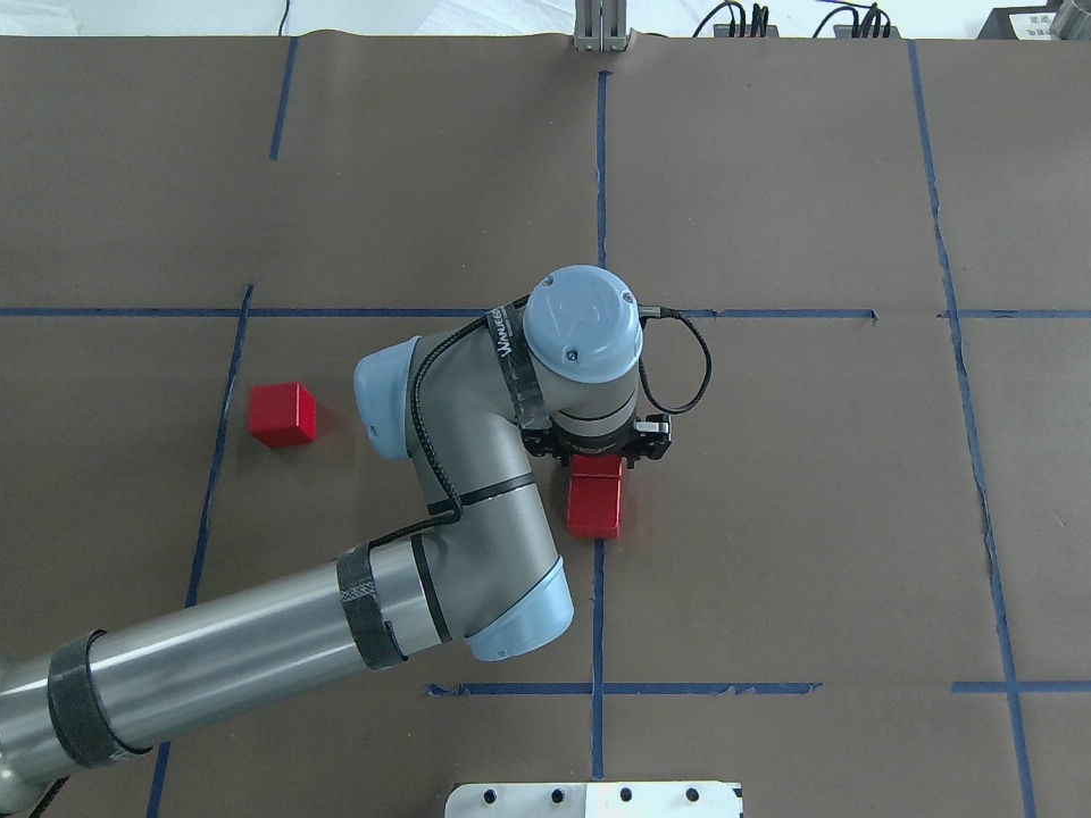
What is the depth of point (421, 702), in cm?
75.4
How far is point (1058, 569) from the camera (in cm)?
79.8
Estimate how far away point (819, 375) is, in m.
0.869
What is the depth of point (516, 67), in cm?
102.3
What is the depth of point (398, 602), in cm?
49.9
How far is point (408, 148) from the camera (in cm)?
97.7
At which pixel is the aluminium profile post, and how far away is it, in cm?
(600, 25), 99.3 cm
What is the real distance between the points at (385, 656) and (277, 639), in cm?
6.6
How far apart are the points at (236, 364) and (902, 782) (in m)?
0.796
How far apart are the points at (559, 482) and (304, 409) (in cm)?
27.2
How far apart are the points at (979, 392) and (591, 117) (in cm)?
56.2
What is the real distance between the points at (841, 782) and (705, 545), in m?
0.247
